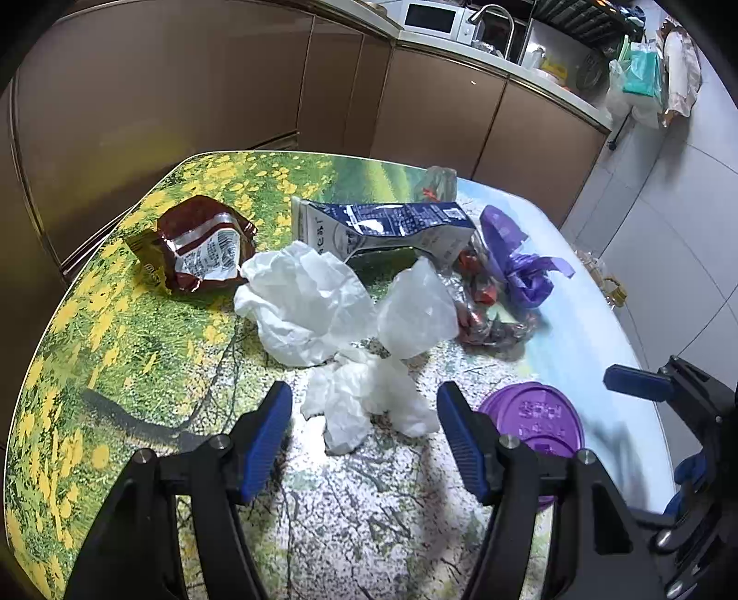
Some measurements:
What's the range from the camera to the brown snack wrapper at (198, 244)? (in inches)
That's 6.6 inches.
In this picture, how far from the camera is the white plastic bag at (304, 300)? (in inches)
Roughly 5.4 inches from the viewpoint.
From the camera's point of view, is the spot at (419, 230) or the spot at (590, 179) farther away?
Farther: the spot at (590, 179)
What's the z-distance of the purple wrapper at (516, 262) from the camera? (in inches)
The purple wrapper at (516, 262) sits about 7.7 inches away.
Is the spot at (230, 143) nearer to the camera than the blue milk carton at (382, 226), or the other way round?
I'd say the blue milk carton at (382, 226).
What's the as-the-crow-flies distance from the brown snack wrapper at (198, 244) to the blue milk carton at (382, 226)? (in inches)
That's roughly 5.0 inches.
